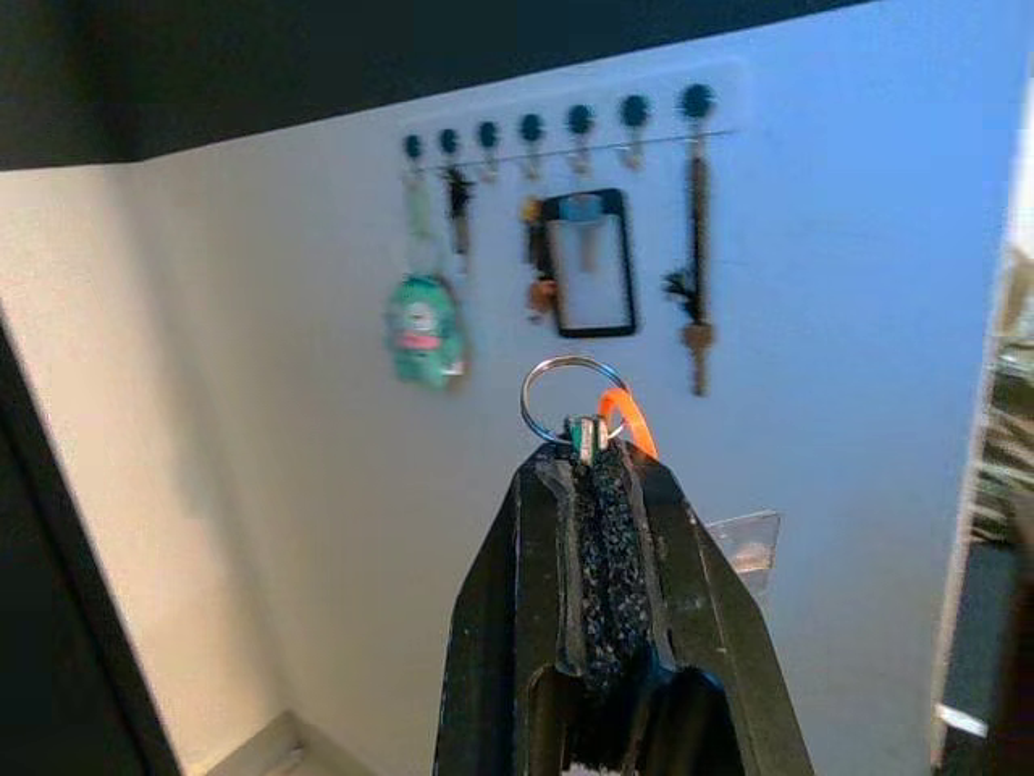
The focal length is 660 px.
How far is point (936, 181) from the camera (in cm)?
33.5
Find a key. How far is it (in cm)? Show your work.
Position in the image: (698, 335)
Edges: (699, 322), (699, 395)
Size in pixels = 395 - 322 = 73 px
Physical size ~ 4.8 cm
Depth = focal length * physical size / size in pixels = 660 * 4.8 / 73 = 43.4 cm
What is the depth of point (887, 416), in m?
0.37
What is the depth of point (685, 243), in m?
0.42
